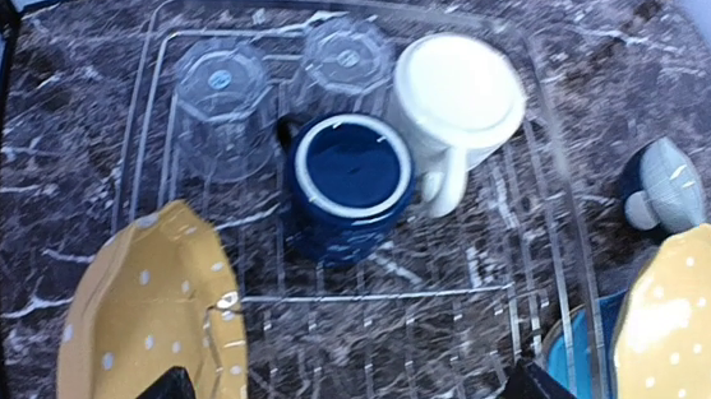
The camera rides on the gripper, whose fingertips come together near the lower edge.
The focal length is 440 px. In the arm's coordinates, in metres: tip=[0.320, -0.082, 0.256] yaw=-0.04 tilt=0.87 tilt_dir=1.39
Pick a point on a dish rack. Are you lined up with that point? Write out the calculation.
Dish rack: at (382, 357)
Going straight down, the gripper lands at: (297, 364)
Offset right in the picture ≈ 0.069 m
Offset up in the picture ≈ 0.005 m
Picture right, in the arm's axes = (cos(yaw), sin(yaw)) = (cos(-0.04), sin(-0.04)) = (0.999, -0.040)
Picture up, in the arm's axes = (-sin(yaw), cos(yaw)) = (0.040, 0.999)
Move = offset right × picture right + offset up × picture up = 0.069 × (0.999, -0.040) + 0.005 × (0.040, 0.999) = (0.069, 0.002) m
Goal = tip + move = (0.320, -0.082) + (0.069, 0.002) = (0.389, -0.080) m
Distance to move = √(0.069² + 0.002²) = 0.069 m
Lined up (within 0.02 m)? 0.069 ≥ 0.02, so no
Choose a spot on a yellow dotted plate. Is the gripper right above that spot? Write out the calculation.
Yellow dotted plate: at (688, 329)
Going straight down, the gripper lands at: (297, 364)
Offset right in the picture ≈ 0.325 m
Offset up in the picture ≈ -0.009 m (measured parallel to the ground, though from here the point appears above the landing spot)
Picture right, in the arm's axes = (cos(yaw), sin(yaw)) = (cos(-0.04), sin(-0.04)) = (0.999, -0.040)
Picture up, in the arm's axes = (-sin(yaw), cos(yaw)) = (0.040, 0.999)
Move = offset right × picture right + offset up × picture up = 0.325 × (0.999, -0.040) + (-0.009) × (0.040, 0.999) = (0.324, -0.022) m
Goal = tip + move = (0.320, -0.082) + (0.324, -0.022) = (0.644, -0.104) m
Distance to move = √(0.324² + (-0.022)²) = 0.325 m
Lined up (within 0.02 m)? 0.325 ≥ 0.02, so no
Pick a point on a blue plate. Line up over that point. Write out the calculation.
Blue plate: at (609, 304)
Going straight down, the gripper lands at: (297, 364)
Offset right in the picture ≈ 0.291 m
Offset up in the picture ≈ 0.031 m
Picture right, in the arm's axes = (cos(yaw), sin(yaw)) = (cos(-0.04), sin(-0.04)) = (0.999, -0.040)
Picture up, in the arm's axes = (-sin(yaw), cos(yaw)) = (0.040, 0.999)
Move = offset right × picture right + offset up × picture up = 0.291 × (0.999, -0.040) + 0.031 × (0.040, 0.999) = (0.292, 0.019) m
Goal = tip + move = (0.320, -0.082) + (0.292, 0.019) = (0.612, -0.063) m
Distance to move = √(0.292² + 0.019²) = 0.293 m
Lined up already (within 0.02 m)? 0.293 ≥ 0.02, so no
